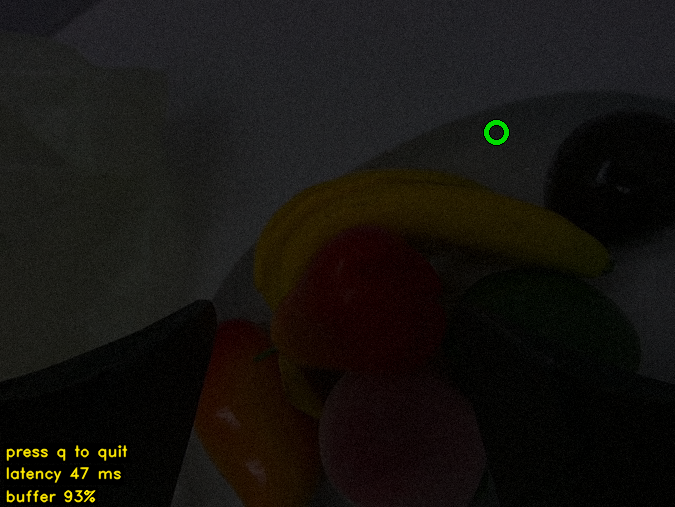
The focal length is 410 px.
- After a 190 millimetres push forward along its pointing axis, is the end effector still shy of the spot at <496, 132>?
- no
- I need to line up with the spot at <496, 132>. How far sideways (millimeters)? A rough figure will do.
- 95 millimetres to the right
